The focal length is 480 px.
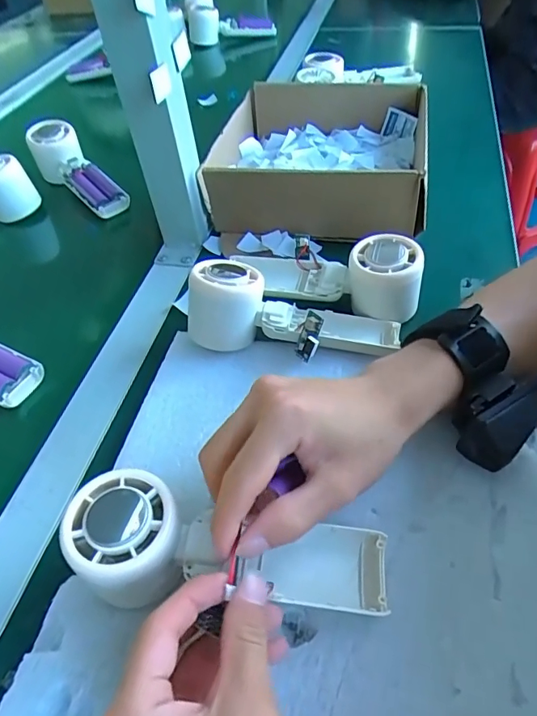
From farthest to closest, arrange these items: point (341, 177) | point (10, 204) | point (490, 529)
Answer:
point (10, 204) > point (341, 177) > point (490, 529)

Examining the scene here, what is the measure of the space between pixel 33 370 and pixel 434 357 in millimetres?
304

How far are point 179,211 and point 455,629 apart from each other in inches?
15.72

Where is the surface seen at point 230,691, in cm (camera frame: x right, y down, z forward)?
(-1.4, 12.6, 18.2)

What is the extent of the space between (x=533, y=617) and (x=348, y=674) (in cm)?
9.8

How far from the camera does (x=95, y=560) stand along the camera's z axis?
0.227 metres

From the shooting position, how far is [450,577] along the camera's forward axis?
0.852ft

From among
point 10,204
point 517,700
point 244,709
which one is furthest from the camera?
point 10,204

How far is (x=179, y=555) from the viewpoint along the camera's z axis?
0.815ft

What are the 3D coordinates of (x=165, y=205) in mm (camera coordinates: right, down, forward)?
(-99, -146, 464)

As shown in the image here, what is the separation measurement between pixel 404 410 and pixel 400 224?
0.893 ft

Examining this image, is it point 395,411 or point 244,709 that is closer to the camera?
point 244,709

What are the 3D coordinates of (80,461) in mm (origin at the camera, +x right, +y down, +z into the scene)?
(-132, 73, 340)

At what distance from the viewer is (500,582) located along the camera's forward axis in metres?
0.254

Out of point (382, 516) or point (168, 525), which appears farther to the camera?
point (382, 516)

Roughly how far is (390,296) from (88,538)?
0.854ft

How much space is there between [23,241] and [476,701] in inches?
24.38

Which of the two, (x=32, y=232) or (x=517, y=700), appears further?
(x=32, y=232)

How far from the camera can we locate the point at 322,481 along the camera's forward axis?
229 mm

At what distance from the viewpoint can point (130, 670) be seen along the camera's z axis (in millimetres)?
184

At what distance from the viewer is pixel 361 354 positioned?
360mm

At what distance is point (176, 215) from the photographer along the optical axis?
1.539ft

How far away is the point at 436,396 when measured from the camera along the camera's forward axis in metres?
0.272
